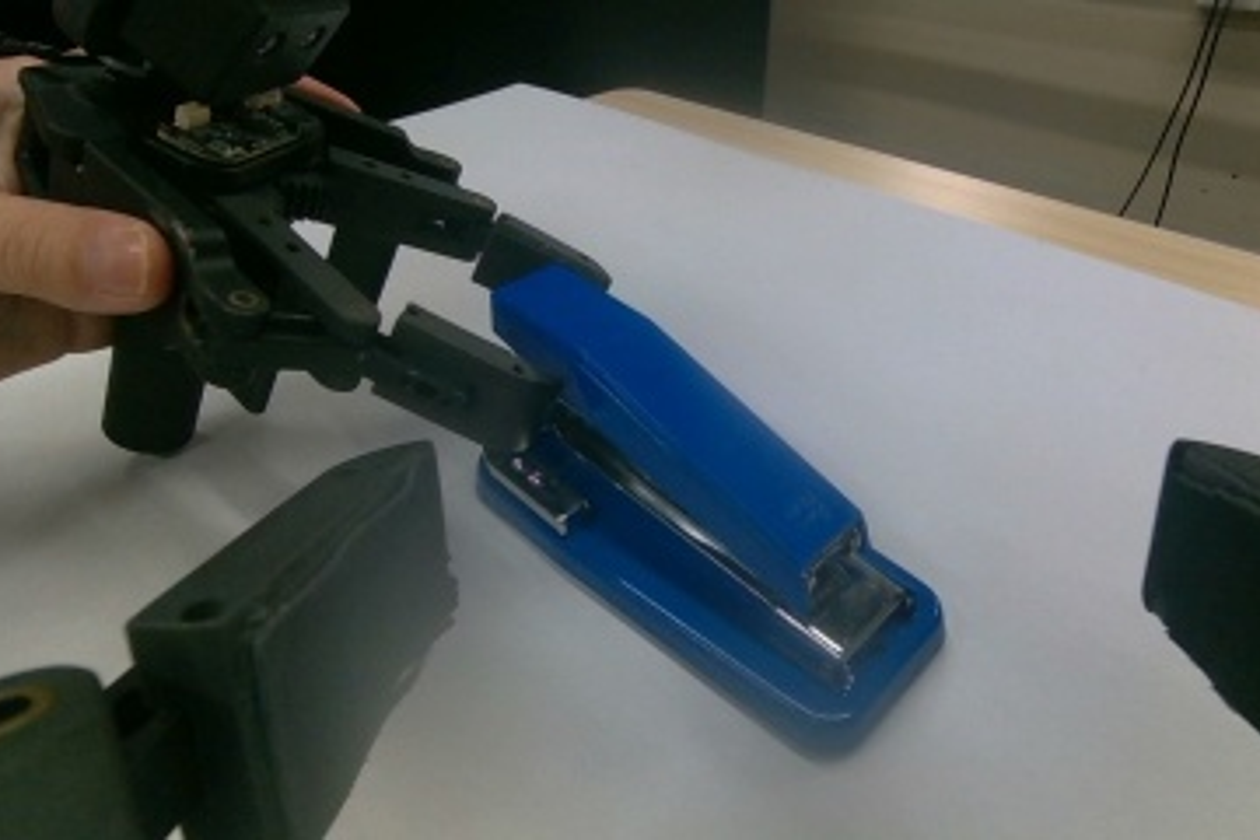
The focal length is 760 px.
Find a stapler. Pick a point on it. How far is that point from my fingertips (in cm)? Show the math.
Where the fingertips would meet: pixel (787, 463), depth: about 11.2 cm
Stapler: pixel (663, 495), depth: about 18.6 cm
Ahead = object depth - fingertip depth = 18.6 - 11.2 = 7.4 cm
Right of the fingertips: about -2.4 cm
Down from the fingertips: about 1.2 cm
Straight-line distance = sqrt(ahead^2 + right^2 + down^2) = sqrt(7.4^2 + (-2.4)^2 + 1.2^2) = 7.9 cm
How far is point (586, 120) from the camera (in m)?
0.485
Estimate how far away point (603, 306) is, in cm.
19.5
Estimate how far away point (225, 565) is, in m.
0.065
